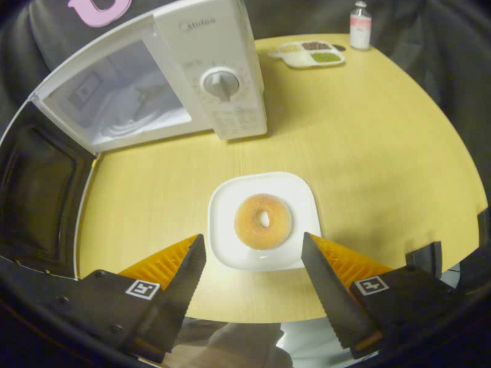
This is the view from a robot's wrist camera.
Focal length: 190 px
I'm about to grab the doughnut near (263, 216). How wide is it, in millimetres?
Roughly 70 millimetres.
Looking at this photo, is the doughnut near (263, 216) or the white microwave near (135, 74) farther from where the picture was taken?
The white microwave.
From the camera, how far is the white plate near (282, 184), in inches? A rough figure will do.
Roughly 10 inches.
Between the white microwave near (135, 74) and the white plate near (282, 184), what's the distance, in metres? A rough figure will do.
Roughly 0.46 metres.
